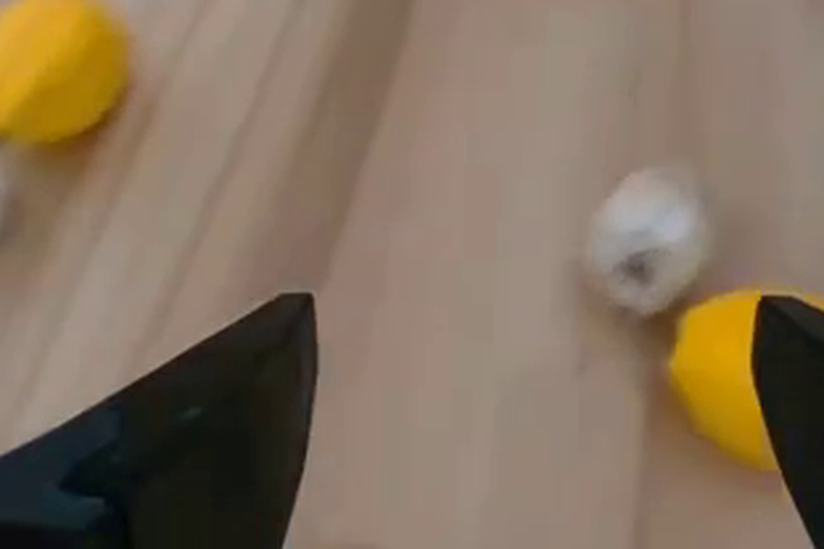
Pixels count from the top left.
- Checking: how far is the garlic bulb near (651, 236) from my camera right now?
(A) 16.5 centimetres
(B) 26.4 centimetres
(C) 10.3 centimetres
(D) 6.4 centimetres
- (B) 26.4 centimetres
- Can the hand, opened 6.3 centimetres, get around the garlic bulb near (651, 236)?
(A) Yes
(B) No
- (A) Yes
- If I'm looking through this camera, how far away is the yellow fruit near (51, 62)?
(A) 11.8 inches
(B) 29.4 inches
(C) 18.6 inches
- (A) 11.8 inches
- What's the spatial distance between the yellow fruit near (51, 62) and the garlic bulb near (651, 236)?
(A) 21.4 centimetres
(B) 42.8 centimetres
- (A) 21.4 centimetres
